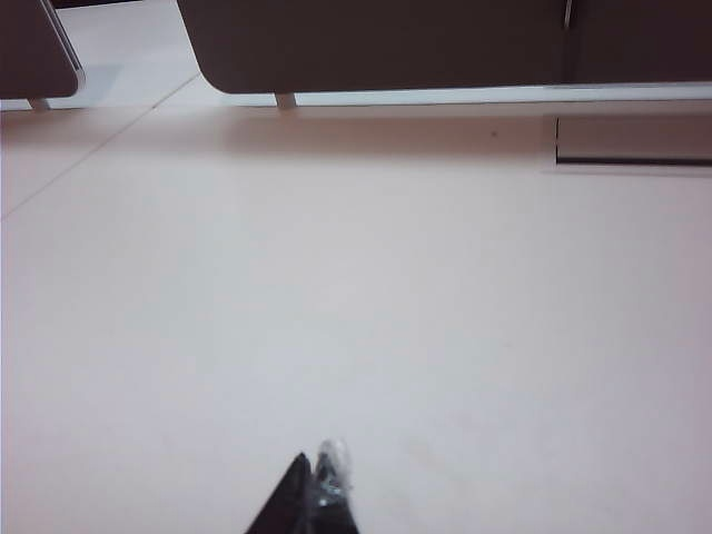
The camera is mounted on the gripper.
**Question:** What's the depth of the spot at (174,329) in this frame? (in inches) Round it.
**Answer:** around 14 inches

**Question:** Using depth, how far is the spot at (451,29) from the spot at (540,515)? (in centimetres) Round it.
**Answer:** around 45 centimetres

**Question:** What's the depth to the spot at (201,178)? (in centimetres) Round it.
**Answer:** around 52 centimetres

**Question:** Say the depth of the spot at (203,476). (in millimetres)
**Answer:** around 261 millimetres

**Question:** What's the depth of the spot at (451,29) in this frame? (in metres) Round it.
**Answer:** around 0.51 metres

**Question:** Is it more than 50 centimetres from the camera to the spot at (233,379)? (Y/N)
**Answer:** N

